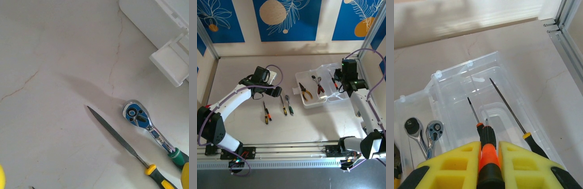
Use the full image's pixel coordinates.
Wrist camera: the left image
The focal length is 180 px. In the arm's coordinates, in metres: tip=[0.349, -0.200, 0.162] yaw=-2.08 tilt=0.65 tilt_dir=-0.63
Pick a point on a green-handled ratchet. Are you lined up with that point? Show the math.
Green-handled ratchet: at (150, 130)
Going straight down, the gripper lands at: (83, 154)
Offset right in the picture ≈ 0.086 m
Offset up in the picture ≈ 0.030 m
Picture right, in the arm's axes = (cos(yaw), sin(yaw)) = (cos(-2.08), sin(-2.08)) = (-0.487, -0.873)
Picture up, in the arm's axes = (-sin(yaw), cos(yaw)) = (0.873, -0.487)
Move = offset right × picture right + offset up × picture up = 0.086 × (-0.487, -0.873) + 0.030 × (0.873, -0.487) = (-0.016, -0.090) m
Target = tip + move = (0.349, -0.200) + (-0.016, -0.090) = (0.333, -0.290) m
Length of the move = √((-0.016)² + (-0.090)²) = 0.091 m
Lined up (within 0.02 m)? 0.091 ≥ 0.02, so no
